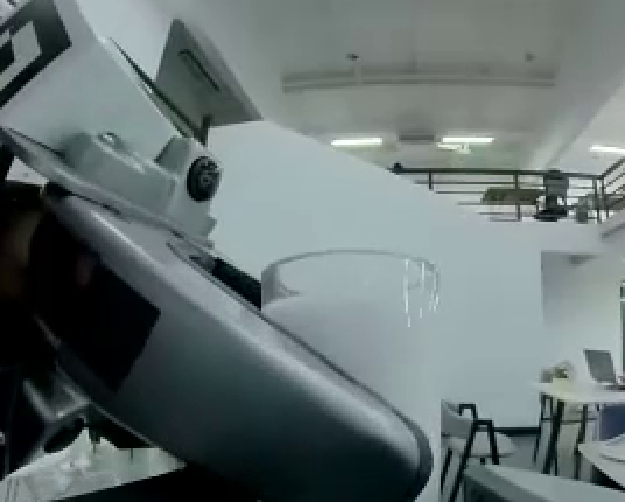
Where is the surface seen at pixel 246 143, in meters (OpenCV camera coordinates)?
(-0.825, -1.324, 4.311)

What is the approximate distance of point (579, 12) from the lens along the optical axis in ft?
14.213

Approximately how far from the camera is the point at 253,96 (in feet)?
19.622

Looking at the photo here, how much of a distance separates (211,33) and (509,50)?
516.2cm

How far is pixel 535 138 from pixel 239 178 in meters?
7.194

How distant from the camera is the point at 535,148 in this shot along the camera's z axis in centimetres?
751.0

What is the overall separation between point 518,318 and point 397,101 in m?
5.633

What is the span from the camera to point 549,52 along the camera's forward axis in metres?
5.381

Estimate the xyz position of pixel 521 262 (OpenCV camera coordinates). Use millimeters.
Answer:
(2213, 88, 3358)

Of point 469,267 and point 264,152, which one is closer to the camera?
point 469,267

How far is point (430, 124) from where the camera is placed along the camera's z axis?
311.57 inches

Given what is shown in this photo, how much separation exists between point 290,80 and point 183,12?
3362mm

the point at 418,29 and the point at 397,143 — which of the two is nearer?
the point at 418,29

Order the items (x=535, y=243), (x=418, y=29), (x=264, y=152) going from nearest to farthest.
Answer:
(x=535, y=243) < (x=264, y=152) < (x=418, y=29)

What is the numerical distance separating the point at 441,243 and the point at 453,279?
1.285ft

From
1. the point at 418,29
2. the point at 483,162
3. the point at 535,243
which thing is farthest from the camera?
the point at 483,162

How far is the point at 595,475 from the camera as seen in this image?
76.4 cm

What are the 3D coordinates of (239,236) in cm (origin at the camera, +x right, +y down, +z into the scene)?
(-85.4, -16.7, 410.0)

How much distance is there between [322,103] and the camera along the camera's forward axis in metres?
7.556

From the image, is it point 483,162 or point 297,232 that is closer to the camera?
point 297,232

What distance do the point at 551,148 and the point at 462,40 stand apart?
3.194m

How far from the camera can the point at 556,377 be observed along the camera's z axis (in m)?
1.746

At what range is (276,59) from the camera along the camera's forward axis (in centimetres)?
657.1
